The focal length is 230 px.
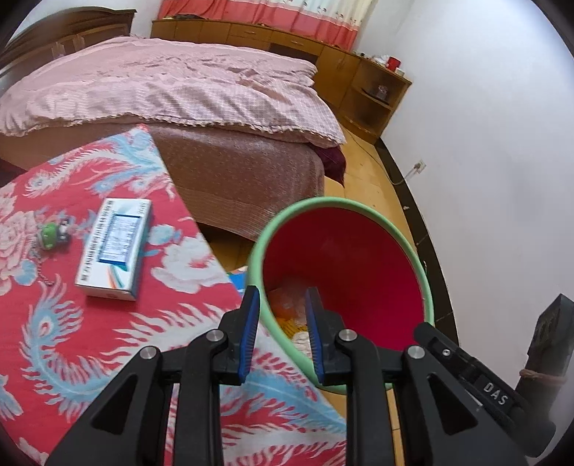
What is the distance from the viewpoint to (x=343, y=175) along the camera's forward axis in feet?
2.178

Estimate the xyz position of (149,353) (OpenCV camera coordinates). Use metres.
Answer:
(-0.051, 0.045, 0.064)

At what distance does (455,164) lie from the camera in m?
1.011

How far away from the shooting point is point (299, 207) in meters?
0.276

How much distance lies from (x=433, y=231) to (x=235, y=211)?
1.108m

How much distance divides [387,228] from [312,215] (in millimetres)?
114

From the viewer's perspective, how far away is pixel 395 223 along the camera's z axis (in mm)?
1311

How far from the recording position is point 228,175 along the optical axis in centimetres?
55.8

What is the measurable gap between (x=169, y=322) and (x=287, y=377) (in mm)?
91

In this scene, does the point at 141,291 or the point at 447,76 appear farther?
the point at 447,76

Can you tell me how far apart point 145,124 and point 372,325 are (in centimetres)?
70.0

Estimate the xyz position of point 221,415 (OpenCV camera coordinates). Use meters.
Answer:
(-0.041, 0.117, 0.105)

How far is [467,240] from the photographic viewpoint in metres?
0.859

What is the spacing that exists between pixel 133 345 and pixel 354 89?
2536 millimetres

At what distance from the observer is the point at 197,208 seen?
633 millimetres

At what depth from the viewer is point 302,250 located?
343 millimetres

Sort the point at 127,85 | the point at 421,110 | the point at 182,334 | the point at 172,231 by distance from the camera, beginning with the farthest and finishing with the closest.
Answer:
the point at 421,110 → the point at 127,85 → the point at 172,231 → the point at 182,334

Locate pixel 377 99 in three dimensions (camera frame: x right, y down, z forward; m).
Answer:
(0.891, -1.313, 1.820)

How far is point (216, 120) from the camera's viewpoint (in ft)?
1.614

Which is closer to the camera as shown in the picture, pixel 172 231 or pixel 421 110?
pixel 172 231

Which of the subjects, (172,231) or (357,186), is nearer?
(172,231)

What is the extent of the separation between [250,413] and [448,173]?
1.448 meters

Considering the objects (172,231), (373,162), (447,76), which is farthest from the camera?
(373,162)
